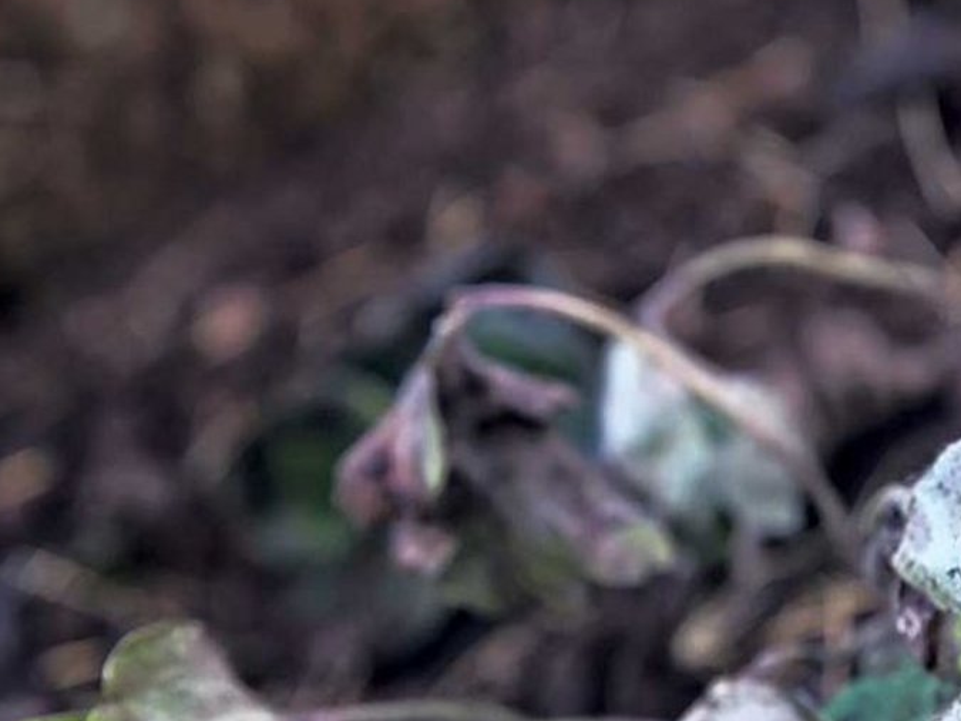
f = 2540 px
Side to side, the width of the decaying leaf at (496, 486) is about 2.7 cm.
